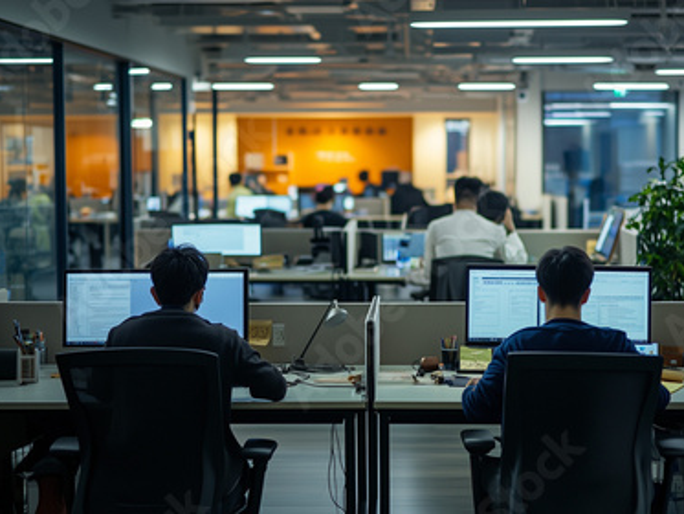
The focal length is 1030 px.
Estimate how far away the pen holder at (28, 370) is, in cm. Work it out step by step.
Endpoints: (28, 354), (28, 384)
Physical size: about 11.6 cm
Apparent size = 384 - 354 = 30 px
Depth = focal length * physical size / apparent size = 1030 * 11.6 / 30 = 398.3 cm
